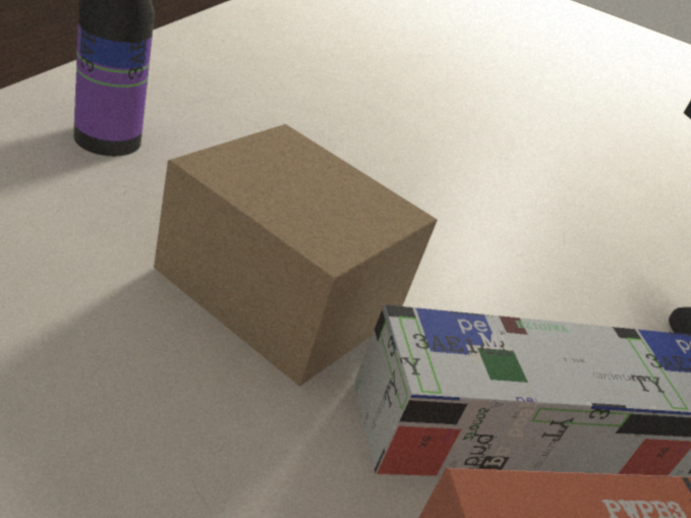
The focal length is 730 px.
Operator: How far away does the box @ (288,245) sit from the point where this was shot? [centimetres]
Robot: 42.1
Operator: Estimate the distance from the camera to the point at (402,447). [centimetres]
Robot: 40.7
Operator: The point at (313,212) further away than the point at (309,42)? (Y/N)
Robot: N
